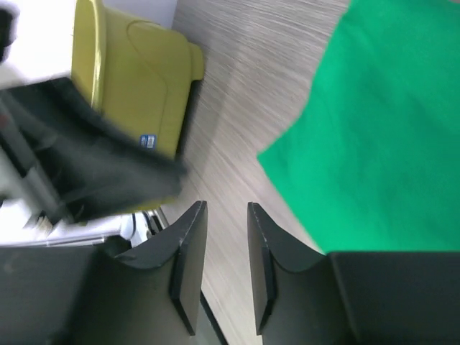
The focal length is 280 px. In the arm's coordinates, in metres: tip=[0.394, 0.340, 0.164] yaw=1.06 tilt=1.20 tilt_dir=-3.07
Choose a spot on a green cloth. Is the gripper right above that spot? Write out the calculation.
Green cloth: pixel (364, 168)
Where the gripper would land: (354, 198)
Offset right in the image: about 0.008 m
Offset up in the image: about 0.023 m
Image right, in the arm's axes = (cos(yaw), sin(yaw)) = (cos(1.06), sin(1.06)) = (0.489, 0.872)
Image up, in the arm's axes = (-sin(yaw), cos(yaw)) = (-0.872, 0.489)
Move = offset right * image right + offset up * image up = 0.008 * (0.489, 0.872) + 0.023 * (-0.872, 0.489) = (-0.016, 0.018) m
Target = tip + move = (0.394, 0.340) + (-0.016, 0.018) = (0.378, 0.358) m
Distance to move = sqrt((-0.016)^2 + 0.018^2) = 0.024 m
Lined up (within 0.02 m)? 0.024 >= 0.02, so no
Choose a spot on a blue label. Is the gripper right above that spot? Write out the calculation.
Blue label: pixel (151, 140)
Where the gripper would land: (354, 198)
Offset right in the image: about -0.329 m
Offset up in the image: about 0.076 m
Image right, in the arm's axes = (cos(yaw), sin(yaw)) = (cos(1.06), sin(1.06)) = (0.489, 0.872)
Image up, in the arm's axes = (-sin(yaw), cos(yaw)) = (-0.872, 0.489)
Move = offset right * image right + offset up * image up = -0.329 * (0.489, 0.872) + 0.076 * (-0.872, 0.489) = (-0.227, -0.250) m
Target = tip + move = (0.394, 0.340) + (-0.227, -0.250) = (0.167, 0.090) m
Distance to move = sqrt((-0.227)^2 + (-0.250)^2) = 0.338 m
Lined up (within 0.02 m)? 0.338 >= 0.02, so no
